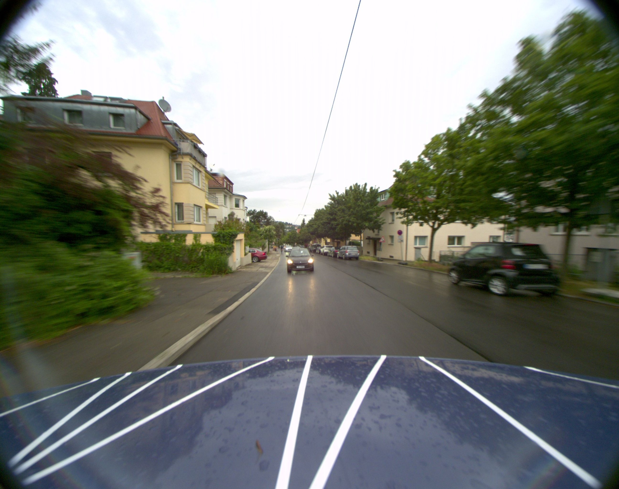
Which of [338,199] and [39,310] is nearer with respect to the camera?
[39,310]

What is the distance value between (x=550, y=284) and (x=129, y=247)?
468 inches

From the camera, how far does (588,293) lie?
641cm

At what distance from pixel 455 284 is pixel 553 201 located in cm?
497

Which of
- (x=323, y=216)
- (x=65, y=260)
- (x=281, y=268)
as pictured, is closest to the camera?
(x=65, y=260)

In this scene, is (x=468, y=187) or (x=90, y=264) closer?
(x=90, y=264)

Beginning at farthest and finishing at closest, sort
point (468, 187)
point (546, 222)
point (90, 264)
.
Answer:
point (468, 187)
point (546, 222)
point (90, 264)

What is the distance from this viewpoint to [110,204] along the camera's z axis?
17.7ft

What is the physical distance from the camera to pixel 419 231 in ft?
81.3

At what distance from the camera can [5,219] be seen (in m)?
4.19

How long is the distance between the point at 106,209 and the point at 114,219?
0.35 m

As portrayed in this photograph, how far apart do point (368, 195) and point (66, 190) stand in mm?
26316

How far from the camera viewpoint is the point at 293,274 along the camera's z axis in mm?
12939

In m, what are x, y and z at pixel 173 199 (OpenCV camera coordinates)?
(-10.06, -3.45, 15.93)

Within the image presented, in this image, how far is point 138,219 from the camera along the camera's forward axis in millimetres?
7164

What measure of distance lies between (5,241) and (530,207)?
13.7 metres

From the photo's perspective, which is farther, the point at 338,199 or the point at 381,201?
the point at 338,199

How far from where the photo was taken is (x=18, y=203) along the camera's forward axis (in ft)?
14.4

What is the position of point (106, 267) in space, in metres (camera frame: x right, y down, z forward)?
(-4.44, 0.45, 4.73)

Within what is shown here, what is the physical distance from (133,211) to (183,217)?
10.6 m

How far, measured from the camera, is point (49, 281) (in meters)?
3.86

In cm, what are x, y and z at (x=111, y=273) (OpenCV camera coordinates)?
(-411, 54, 448)

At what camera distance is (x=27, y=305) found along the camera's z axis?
11.3 feet
